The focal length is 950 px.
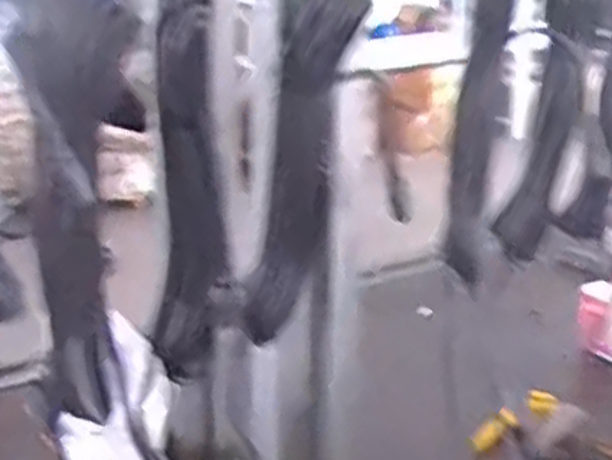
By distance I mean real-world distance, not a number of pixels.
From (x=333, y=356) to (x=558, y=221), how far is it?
31.1 cm

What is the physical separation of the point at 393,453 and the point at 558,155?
0.370 meters

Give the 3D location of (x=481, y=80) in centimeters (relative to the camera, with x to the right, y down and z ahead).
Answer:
(17.1, -14.6, 91.3)

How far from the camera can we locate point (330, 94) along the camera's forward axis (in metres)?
0.827

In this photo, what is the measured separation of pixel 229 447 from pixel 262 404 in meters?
0.321

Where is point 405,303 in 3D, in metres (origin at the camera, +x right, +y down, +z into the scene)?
(0.103, 0.076, 0.981)

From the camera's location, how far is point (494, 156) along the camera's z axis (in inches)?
37.77

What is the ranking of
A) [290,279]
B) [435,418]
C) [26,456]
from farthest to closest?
[26,456]
[435,418]
[290,279]

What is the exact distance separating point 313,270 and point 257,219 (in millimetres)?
77

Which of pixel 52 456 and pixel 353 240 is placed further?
pixel 52 456

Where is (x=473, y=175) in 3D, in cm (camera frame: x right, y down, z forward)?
(17.0, -5.6, 95.6)

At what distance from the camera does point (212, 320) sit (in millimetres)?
817

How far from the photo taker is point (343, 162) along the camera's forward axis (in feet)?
2.867

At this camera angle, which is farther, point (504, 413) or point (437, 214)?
point (504, 413)

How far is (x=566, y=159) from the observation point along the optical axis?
1.022 m

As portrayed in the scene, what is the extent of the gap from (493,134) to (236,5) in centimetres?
31.1

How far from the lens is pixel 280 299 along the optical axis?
899mm

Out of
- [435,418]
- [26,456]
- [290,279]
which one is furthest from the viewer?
[26,456]

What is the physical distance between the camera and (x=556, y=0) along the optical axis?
0.932 metres

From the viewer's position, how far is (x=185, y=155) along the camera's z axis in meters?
0.774

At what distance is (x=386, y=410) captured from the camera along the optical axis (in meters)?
1.019

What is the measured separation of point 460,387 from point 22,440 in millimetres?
539
